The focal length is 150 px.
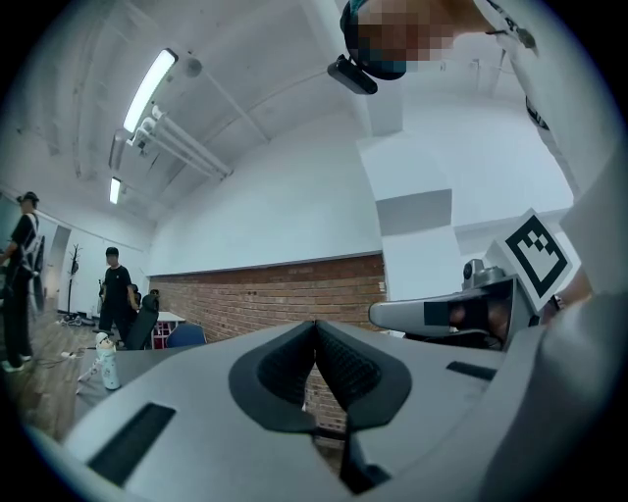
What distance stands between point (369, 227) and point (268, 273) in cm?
94.2

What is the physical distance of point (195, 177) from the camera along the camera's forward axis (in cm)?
225.1

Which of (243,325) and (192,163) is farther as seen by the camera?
(192,163)

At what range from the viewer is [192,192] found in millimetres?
2447

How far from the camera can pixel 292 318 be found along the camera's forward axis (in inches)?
43.74

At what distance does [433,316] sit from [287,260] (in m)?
1.066

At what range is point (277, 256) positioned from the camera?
1.164 meters

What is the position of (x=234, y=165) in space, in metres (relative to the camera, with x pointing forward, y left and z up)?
(1.975, 1.258, 1.310)

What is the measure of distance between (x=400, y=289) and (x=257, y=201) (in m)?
1.478

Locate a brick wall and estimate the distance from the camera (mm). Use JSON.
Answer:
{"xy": [256, 305], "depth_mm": 1266}

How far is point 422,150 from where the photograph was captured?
710 mm

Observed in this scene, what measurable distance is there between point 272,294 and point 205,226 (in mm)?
1439

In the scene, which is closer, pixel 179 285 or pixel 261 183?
pixel 261 183

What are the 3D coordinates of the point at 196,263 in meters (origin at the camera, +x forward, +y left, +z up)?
(1.634, 1.534, -0.188)

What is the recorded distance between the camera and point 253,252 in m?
1.275

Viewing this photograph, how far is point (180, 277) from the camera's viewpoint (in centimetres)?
204.9

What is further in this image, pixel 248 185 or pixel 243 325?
pixel 248 185

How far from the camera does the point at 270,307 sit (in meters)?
1.210
